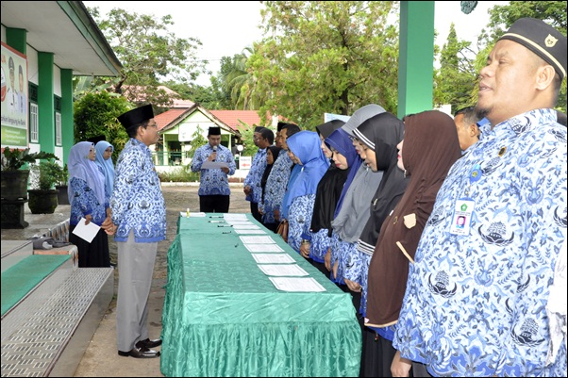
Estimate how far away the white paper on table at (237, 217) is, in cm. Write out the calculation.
Opposite edges: (223, 217), (247, 217)
True span: about 26.2 cm
Apparent span = 247 - 223 = 24 px
Focal length: about 540 px
Depth = focal length * true span / apparent span = 540 * 26.2 / 24 = 589.5 cm
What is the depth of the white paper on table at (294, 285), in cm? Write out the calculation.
Opposite edges: (268, 278), (325, 290)
True span: about 27.3 cm
Apparent span = sqrt((325 - 268)^2 + (290 - 278)^2) = 58 px
Depth = focal length * true span / apparent span = 540 * 27.3 / 58 = 254.2 cm
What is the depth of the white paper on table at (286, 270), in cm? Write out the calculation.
Opposite edges: (260, 270), (305, 270)
True span: about 23.6 cm
Apparent span = 305 - 260 = 45 px
Depth = focal length * true span / apparent span = 540 * 23.6 / 45 = 283.2 cm
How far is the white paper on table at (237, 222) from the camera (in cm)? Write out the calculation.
Opposite edges: (224, 219), (254, 223)
True span: about 29.1 cm
Apparent span = sqrt((254 - 224)^2 + (223 - 219)^2) = 30 px
Depth = focal length * true span / apparent span = 540 * 29.1 / 30 = 523.8 cm
